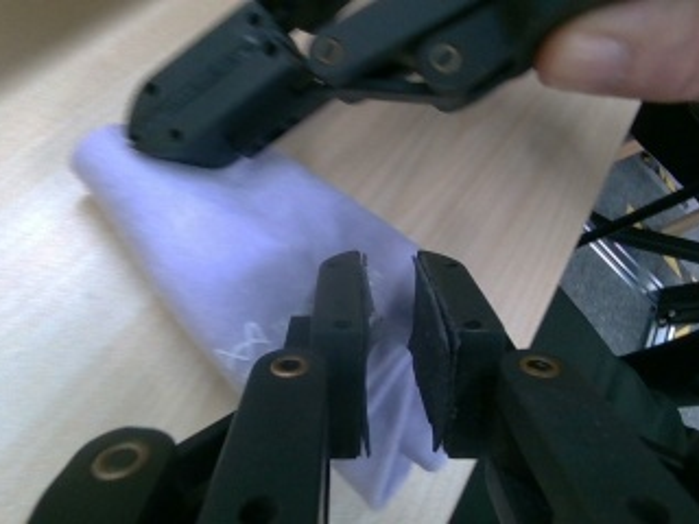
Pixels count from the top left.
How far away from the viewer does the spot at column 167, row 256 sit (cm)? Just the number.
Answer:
9.1
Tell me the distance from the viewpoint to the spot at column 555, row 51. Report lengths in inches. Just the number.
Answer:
3.3
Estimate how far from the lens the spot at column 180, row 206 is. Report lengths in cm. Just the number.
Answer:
9.1
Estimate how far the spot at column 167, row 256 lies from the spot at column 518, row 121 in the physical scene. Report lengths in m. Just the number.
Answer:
0.168
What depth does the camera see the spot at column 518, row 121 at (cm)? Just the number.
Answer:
20.5
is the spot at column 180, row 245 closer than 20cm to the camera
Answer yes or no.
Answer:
Yes.
